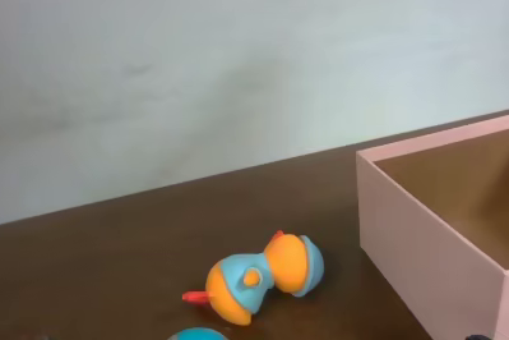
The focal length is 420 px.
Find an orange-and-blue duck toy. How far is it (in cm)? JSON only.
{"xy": [285, 269], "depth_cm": 34.6}
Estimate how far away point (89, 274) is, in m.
0.454
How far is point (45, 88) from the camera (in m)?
0.532
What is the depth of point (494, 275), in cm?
22.0
